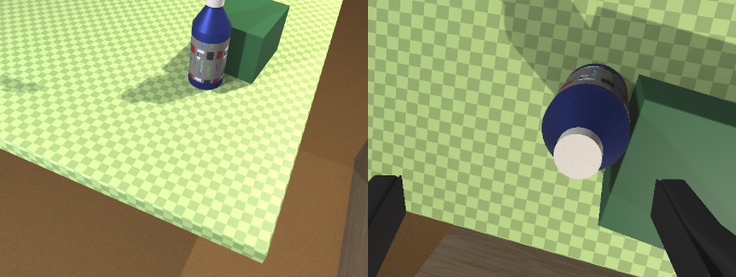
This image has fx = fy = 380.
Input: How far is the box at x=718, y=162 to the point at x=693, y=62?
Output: Around 0.115 m.
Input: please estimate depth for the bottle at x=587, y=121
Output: Around 0.256 m.
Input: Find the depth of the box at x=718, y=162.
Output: Around 0.293 m.
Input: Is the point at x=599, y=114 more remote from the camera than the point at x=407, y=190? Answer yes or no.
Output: No.
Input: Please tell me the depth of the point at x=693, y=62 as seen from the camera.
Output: Around 0.364 m.
